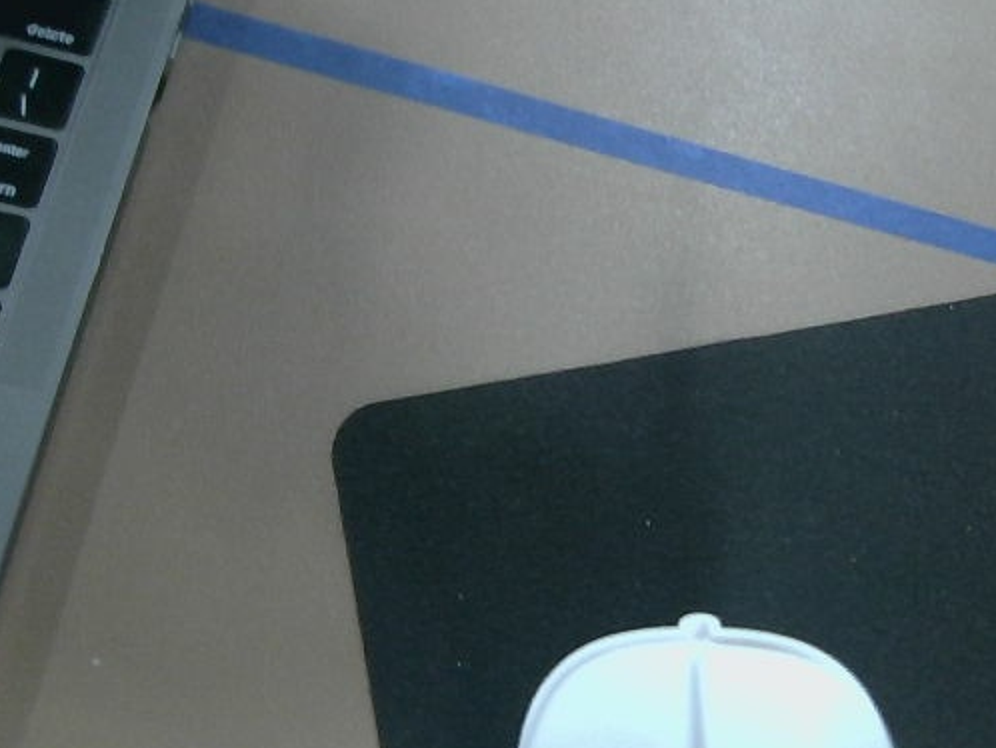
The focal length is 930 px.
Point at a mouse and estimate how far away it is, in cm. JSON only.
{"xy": [697, 731], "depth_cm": 15.7}
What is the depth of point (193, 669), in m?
0.193
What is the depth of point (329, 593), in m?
0.202
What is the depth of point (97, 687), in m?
0.188
